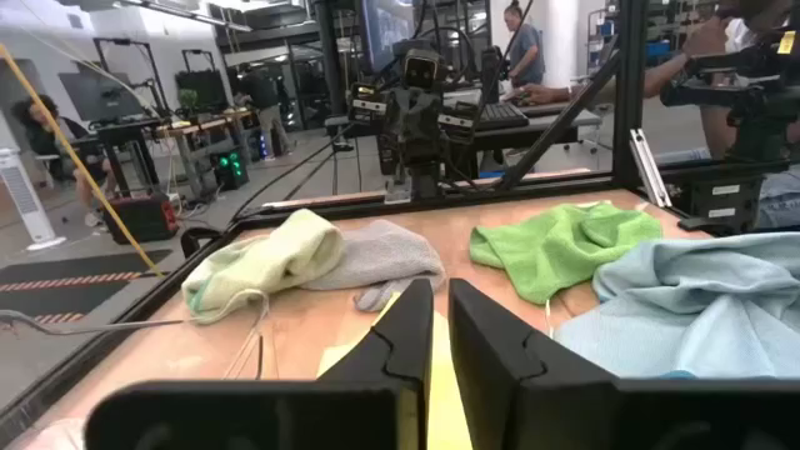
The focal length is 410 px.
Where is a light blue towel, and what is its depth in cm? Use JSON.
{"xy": [695, 316], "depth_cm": 34.8}
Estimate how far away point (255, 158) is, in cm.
548.0
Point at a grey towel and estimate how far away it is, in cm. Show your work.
Location: (390, 256)
Endpoints: (310, 289), (430, 245)
Size in pixels = sqrt((430 - 310)^2 + (289 - 245)^2) = 128 px
Actual size: about 16.3 cm
Distance from the camera = focal length * actual size / size in pixels = 410 * 16.3 / 128 = 52.2 cm
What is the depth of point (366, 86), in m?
0.575
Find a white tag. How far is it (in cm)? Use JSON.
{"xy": [723, 189], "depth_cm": 72.3}
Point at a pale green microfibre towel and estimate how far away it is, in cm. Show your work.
Location: (551, 249)
Endpoints: (500, 268), (660, 226)
Size in pixels = sqrt((660 - 500)^2 + (268 - 226)^2) = 165 px
Actual size: about 20.3 cm
Distance from the camera = focal length * actual size / size in pixels = 410 * 20.3 / 165 = 50.4 cm
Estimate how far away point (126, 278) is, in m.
2.877
